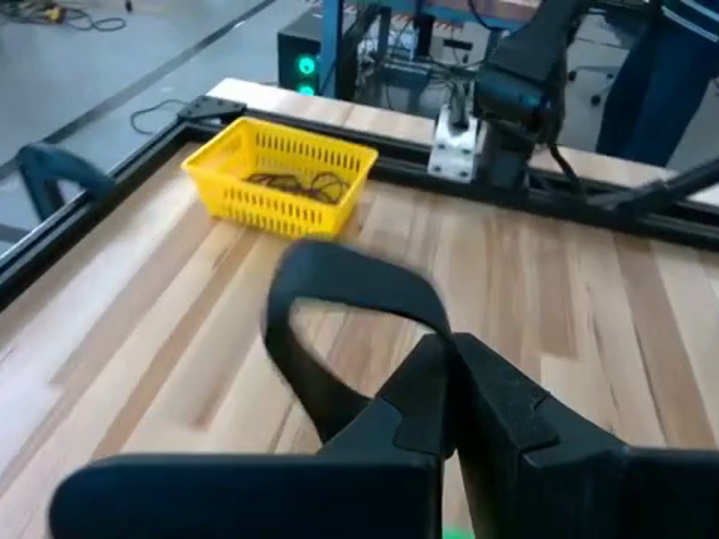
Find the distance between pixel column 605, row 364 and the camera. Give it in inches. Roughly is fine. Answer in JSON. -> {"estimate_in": 15}
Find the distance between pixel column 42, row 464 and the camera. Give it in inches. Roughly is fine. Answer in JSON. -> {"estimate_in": 12}
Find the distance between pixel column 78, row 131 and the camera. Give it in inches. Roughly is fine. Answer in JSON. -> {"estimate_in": 91}
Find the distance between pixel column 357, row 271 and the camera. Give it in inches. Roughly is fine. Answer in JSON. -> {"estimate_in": 4}
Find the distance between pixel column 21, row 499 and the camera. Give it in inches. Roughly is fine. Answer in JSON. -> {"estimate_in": 11}
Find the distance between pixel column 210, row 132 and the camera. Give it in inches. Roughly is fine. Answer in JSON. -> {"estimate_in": 23}
